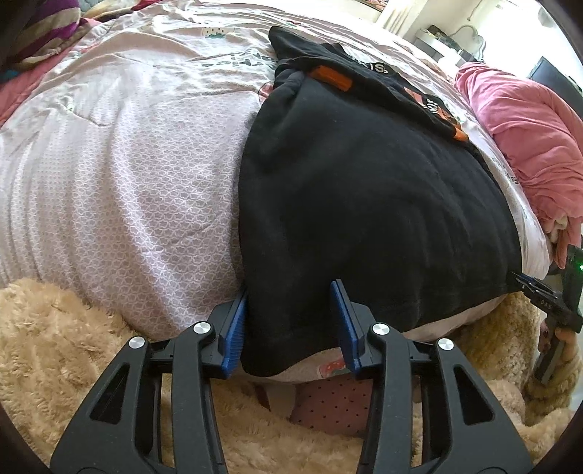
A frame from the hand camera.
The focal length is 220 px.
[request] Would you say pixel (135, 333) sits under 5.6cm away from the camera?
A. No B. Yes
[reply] A. No
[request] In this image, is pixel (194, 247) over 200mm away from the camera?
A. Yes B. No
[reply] B. No
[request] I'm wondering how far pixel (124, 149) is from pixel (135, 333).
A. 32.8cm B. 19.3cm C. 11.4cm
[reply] C. 11.4cm
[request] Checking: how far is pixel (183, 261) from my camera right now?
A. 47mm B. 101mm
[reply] B. 101mm
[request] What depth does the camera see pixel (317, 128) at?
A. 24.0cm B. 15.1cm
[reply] B. 15.1cm
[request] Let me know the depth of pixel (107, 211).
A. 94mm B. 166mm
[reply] A. 94mm
